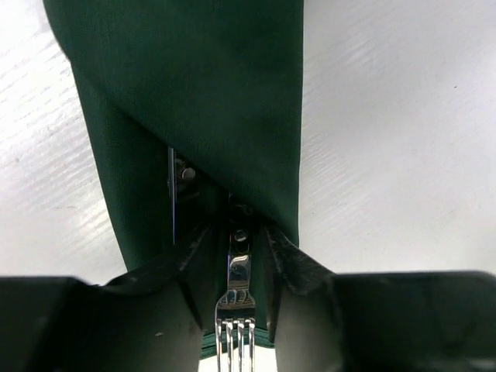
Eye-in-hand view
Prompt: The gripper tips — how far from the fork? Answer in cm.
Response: 4.4

